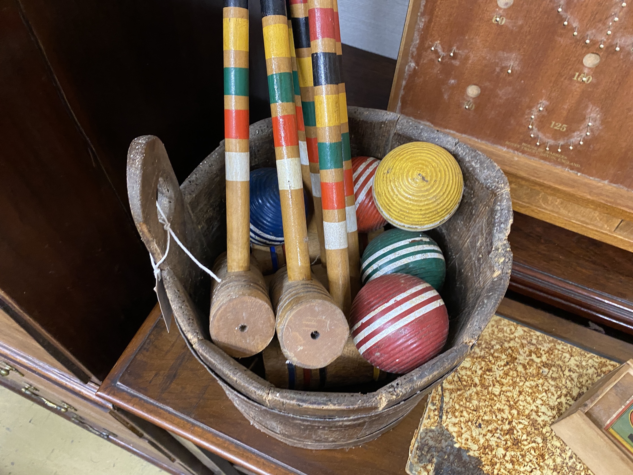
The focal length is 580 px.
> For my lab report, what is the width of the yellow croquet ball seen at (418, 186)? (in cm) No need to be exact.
9 cm
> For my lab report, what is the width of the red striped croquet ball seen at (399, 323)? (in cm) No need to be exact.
9 cm
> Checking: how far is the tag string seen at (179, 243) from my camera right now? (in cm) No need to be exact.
51 cm
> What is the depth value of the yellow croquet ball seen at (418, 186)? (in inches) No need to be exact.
22 in
